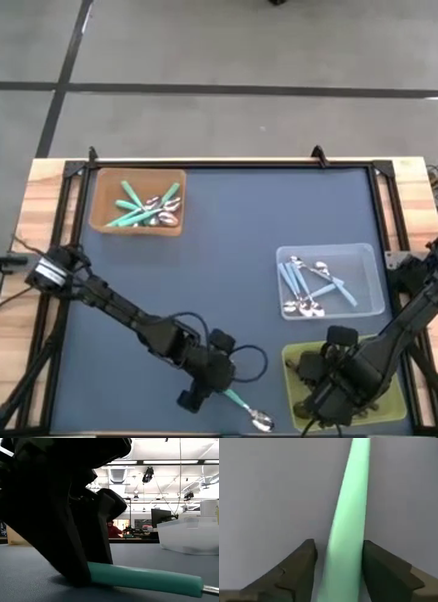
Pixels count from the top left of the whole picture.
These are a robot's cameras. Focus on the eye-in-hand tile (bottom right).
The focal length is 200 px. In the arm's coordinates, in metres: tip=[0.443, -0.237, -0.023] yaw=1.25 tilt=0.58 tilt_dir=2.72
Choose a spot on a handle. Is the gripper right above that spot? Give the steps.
Handle: at (343, 555)
Spot straight below the gripper: (338, 548)
Error right in the picture ≈ -0.001 m
Error up in the picture ≈ -0.003 m
Picture right, in the arm's axes = (cos(yaw), sin(yaw)) = (cos(1.25), sin(1.25)) = (0.315, 0.949)
Picture up, in the arm's axes = (-sin(yaw), cos(yaw)) = (-0.949, 0.315)
Move = error right × picture right + error up × picture up = -0.001 × (0.315, 0.949) + (-0.003) × (-0.949, 0.315) = (0.003, -0.002) m
New position = tip + move = (0.443, -0.237) + (0.003, -0.002) = (0.446, -0.239) m
Length of the move = √(0.003² + (-0.002)²) = 0.004 m
Lined up (within 0.02 m)? 0.004 < 0.02, so yes
